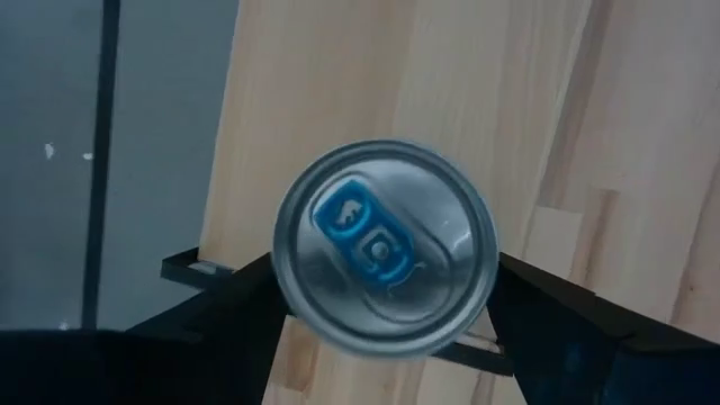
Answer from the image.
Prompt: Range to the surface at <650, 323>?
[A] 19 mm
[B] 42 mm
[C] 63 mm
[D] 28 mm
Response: C

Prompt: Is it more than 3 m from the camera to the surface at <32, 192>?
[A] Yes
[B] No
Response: B

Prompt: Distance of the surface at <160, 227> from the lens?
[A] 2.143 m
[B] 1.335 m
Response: B

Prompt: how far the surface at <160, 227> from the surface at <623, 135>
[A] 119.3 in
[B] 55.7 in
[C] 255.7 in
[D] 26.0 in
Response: B

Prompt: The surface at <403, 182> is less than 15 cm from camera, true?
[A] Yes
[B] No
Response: A

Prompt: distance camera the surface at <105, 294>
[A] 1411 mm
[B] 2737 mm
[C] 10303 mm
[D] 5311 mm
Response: A

